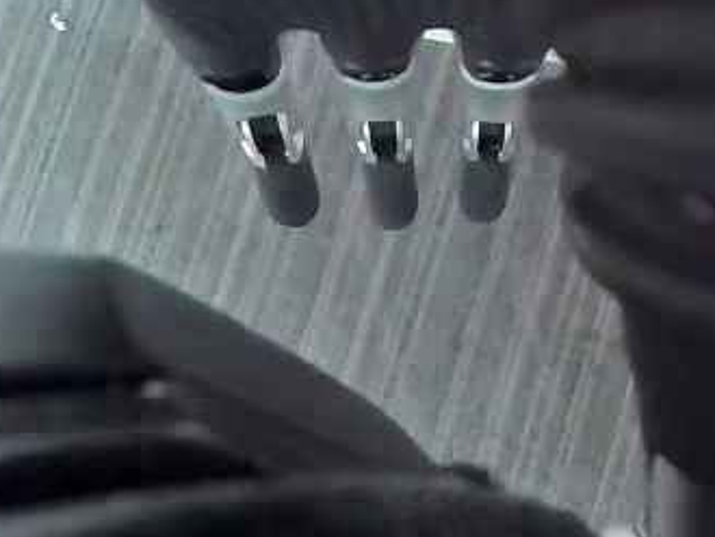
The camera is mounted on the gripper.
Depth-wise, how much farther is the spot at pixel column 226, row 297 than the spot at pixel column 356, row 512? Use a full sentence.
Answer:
Measured from the camera, the spot at pixel column 226, row 297 sits behind the spot at pixel column 356, row 512 by 56 centimeters.
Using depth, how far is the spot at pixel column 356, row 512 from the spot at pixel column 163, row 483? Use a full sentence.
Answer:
The spot at pixel column 356, row 512 and the spot at pixel column 163, row 483 are 2 centimeters apart.
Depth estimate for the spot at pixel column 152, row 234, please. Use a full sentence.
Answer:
The depth of the spot at pixel column 152, row 234 is 66 centimeters.
